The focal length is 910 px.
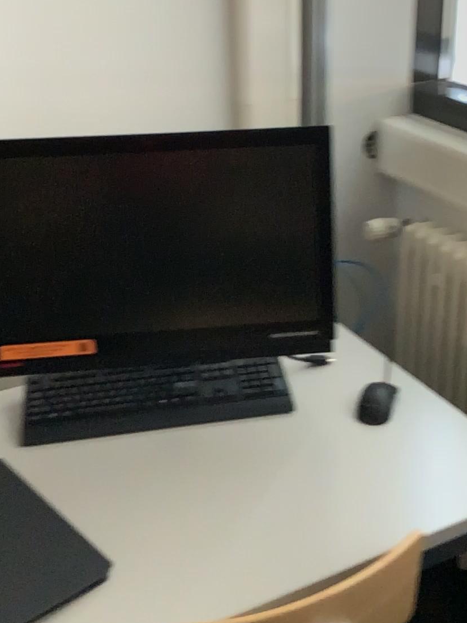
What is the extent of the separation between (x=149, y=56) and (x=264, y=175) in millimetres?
517

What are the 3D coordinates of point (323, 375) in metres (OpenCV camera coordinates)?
(0.16, 0.12, 1.66)

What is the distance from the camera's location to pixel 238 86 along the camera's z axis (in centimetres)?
189

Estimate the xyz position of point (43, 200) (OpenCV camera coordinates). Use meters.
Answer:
(-0.30, -0.17, 1.45)

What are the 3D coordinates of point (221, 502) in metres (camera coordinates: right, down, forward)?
(-0.02, 0.28, 1.35)

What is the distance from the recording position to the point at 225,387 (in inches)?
62.3

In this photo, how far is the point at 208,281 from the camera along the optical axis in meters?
1.51

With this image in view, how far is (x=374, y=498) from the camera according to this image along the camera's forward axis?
1.34m

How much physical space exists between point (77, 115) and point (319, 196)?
1.92ft

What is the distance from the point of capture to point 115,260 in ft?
4.89

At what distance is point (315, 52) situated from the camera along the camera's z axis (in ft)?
6.47

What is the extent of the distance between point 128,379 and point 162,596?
46 cm

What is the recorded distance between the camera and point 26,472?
144 cm

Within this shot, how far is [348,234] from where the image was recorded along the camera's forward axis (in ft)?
7.60

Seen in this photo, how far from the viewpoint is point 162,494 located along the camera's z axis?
1374mm
